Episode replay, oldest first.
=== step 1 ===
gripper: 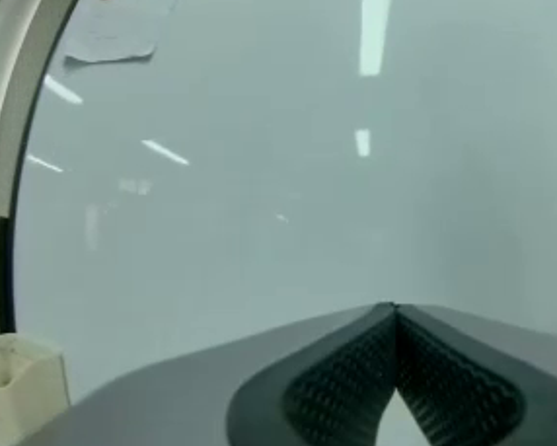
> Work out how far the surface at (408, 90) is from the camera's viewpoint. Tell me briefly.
Close to 30.7 cm.
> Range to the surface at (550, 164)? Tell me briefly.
Approximately 25.3 cm.
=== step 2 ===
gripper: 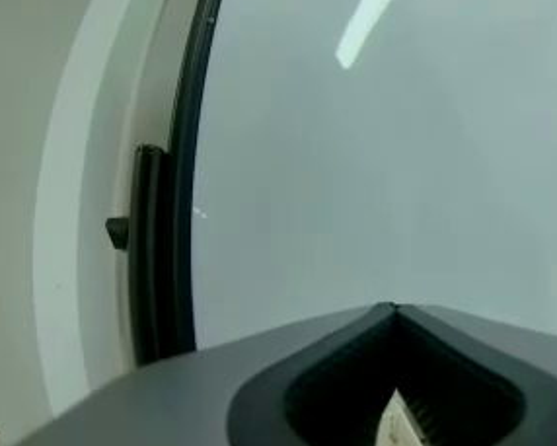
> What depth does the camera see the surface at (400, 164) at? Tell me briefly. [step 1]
It's about 30.4 cm away.
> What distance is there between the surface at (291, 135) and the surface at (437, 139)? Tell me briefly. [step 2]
13.7 cm or so.
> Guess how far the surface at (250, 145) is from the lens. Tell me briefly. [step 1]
It's 34.9 cm away.
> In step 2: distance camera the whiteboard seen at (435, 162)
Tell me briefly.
That's 23.7 cm.
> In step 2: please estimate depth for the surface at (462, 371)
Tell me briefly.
About 6.6 cm.
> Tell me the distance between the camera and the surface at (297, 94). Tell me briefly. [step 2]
Roughly 23.3 cm.
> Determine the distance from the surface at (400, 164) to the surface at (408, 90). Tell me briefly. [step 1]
9.8 cm
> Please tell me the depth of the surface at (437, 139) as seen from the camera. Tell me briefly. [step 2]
Close to 23.9 cm.
